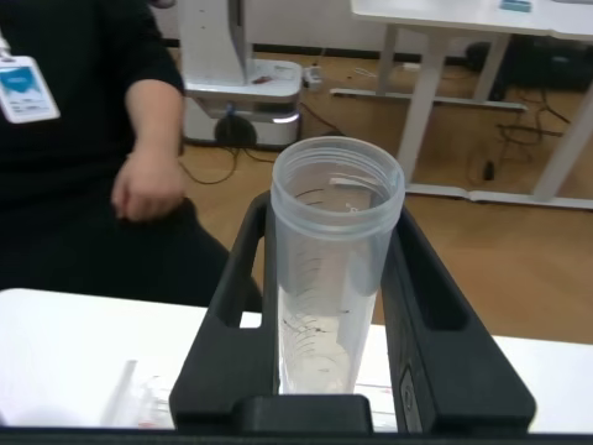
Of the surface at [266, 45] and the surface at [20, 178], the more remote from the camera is the surface at [266, 45].
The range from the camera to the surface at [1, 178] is 57 cm.
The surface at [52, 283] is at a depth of 54 cm.
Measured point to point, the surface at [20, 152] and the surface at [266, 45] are 276 cm apart.
